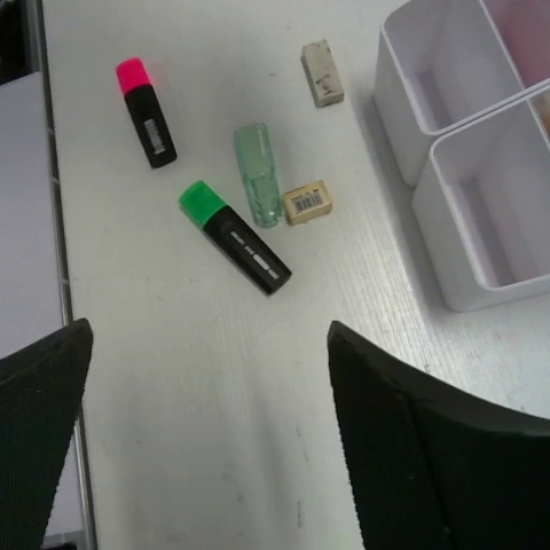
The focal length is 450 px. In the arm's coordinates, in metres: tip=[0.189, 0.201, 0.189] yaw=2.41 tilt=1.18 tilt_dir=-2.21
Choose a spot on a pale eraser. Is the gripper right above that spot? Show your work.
Pale eraser: pixel (320, 68)
Spot straight below the gripper: (270, 375)
Error right in the picture ~ 0.045 m
Error up in the picture ~ 0.237 m
Picture right, in the arm's axes = (cos(yaw), sin(yaw)) = (cos(2.41), sin(2.41)) = (-0.744, 0.668)
Picture up, in the arm's axes = (-sin(yaw), cos(yaw)) = (-0.668, -0.744)
Move = error right * picture right + error up * picture up = 0.045 * (-0.744, 0.668) + 0.237 * (-0.668, -0.744) = (-0.192, -0.146) m
Goal = tip + move = (0.189, 0.201) + (-0.192, -0.146) = (-0.003, 0.055) m
Distance to move = sqrt((-0.192)**2 + (-0.146)**2) = 0.241 m
Lined up (within 0.02 m)? 0.241 >= 0.02, so no
